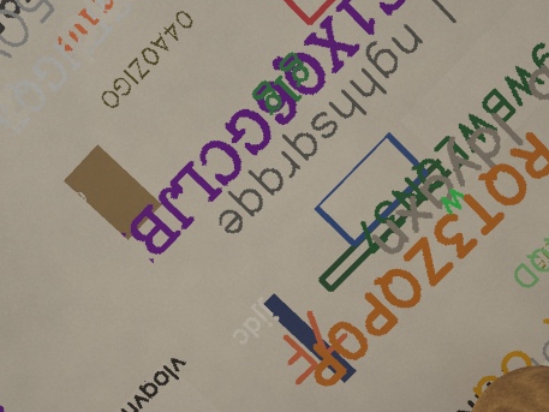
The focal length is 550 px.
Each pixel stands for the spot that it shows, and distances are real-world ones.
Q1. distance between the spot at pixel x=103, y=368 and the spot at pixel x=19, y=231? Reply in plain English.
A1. About 0.05 metres, straight-line.

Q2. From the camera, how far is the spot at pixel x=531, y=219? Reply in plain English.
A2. Roughly 0.16 metres.

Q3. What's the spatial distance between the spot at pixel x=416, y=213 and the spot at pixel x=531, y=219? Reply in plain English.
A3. approx 0.04 metres

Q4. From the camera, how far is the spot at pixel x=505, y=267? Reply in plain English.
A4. Somewhere near 0.17 metres.

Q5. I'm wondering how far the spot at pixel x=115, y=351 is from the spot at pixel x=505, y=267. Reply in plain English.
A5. roughly 0.12 metres

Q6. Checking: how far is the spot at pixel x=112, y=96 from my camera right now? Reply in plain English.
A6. It's 0.16 metres away.

